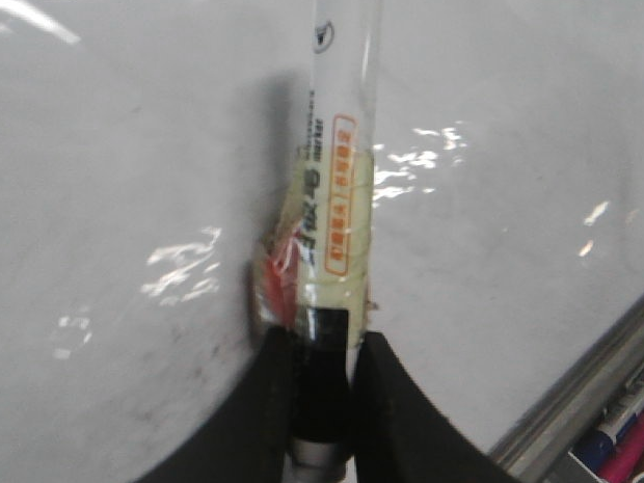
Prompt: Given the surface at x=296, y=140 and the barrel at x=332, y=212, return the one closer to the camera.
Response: barrel at x=332, y=212

